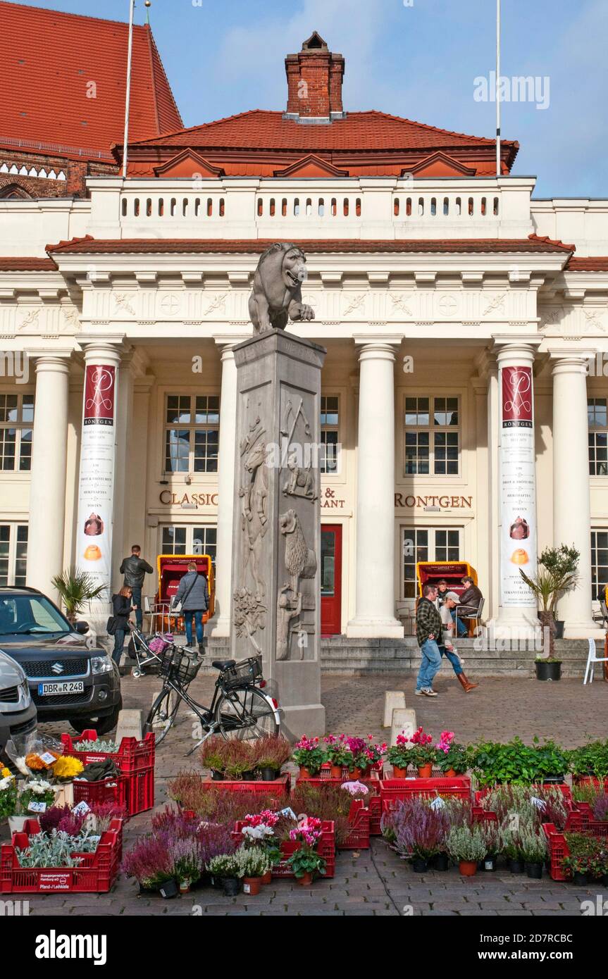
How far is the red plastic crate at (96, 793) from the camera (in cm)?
701.2
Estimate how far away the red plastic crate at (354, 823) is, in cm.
650.4
